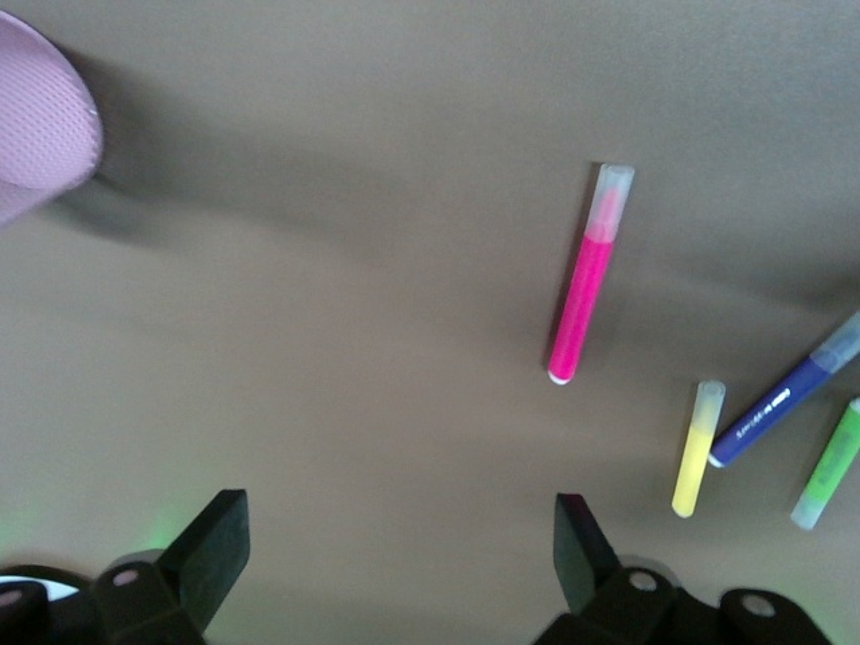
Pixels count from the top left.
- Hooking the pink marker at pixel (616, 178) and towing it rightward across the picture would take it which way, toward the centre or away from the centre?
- away from the centre
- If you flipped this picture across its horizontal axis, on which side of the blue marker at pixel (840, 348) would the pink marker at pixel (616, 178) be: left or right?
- left
